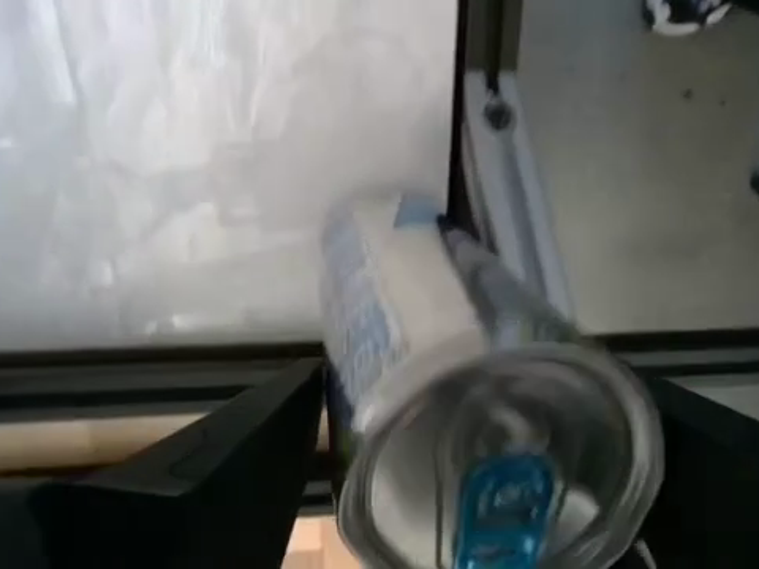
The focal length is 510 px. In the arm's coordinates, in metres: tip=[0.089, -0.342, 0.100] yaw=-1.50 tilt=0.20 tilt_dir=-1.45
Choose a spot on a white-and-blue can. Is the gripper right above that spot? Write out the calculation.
White-and-blue can: at (404, 331)
Going straight down, the gripper lands at: (455, 378)
Offset right in the picture ≈ -0.014 m
Offset up in the picture ≈ 0.019 m
Picture right, in the arm's axes = (cos(yaw), sin(yaw)) = (cos(-1.50), sin(-1.50)) = (0.071, -0.997)
Picture up, in the arm's axes = (-sin(yaw), cos(yaw)) = (0.997, 0.071)
Move = offset right · picture right + offset up · picture up = -0.014 · (0.071, -0.997) + 0.019 · (0.997, 0.071) = (0.018, 0.015) m
New position = tip + move = (0.089, -0.342) + (0.018, 0.015) = (0.107, -0.327) m
Length of the move = √(0.018² + 0.015²) = 0.023 m
Lined up (within 0.02 m)? 0.023 ≥ 0.02, so no
